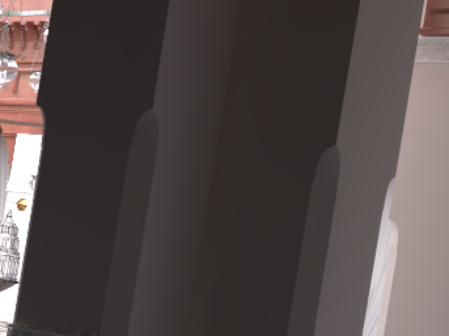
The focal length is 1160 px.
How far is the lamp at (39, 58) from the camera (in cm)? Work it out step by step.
Opposite edges: (47, 15), (32, 89)
Actual size ~ 33.6 cm
Apparent size = sqrt((47 - 32)**2 + (89 - 15)**2) = 76 px
Distance = focal length * actual size / apparent size = 1160 * 33.6 / 76 = 512.8 cm
